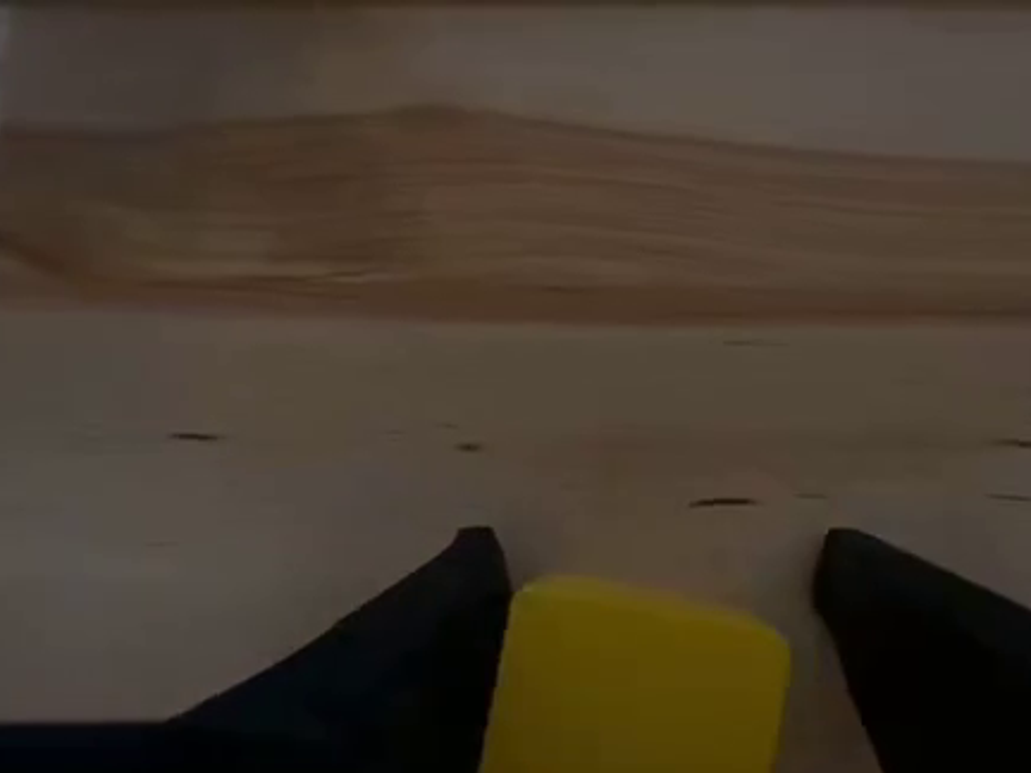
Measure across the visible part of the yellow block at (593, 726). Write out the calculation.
Physical size: about 3.1 cm
Edge pixels: (490, 713), (776, 751)
Apparent size = sqrt((776 - 490)^2 + (751 - 713)^2) = 289 px
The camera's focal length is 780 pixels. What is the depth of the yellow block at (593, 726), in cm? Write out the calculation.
Distance from the camera = focal length * physical size / apparent size = 780 * 3.1 / 289 = 8.4 cm
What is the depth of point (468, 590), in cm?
8.5
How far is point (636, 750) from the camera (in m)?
0.083
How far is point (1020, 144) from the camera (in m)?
0.108
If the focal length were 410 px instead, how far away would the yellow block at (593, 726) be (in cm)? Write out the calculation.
Distance from the camera = focal length * physical size / apparent size = 410 * 3.1 / 289 = 4.4 cm
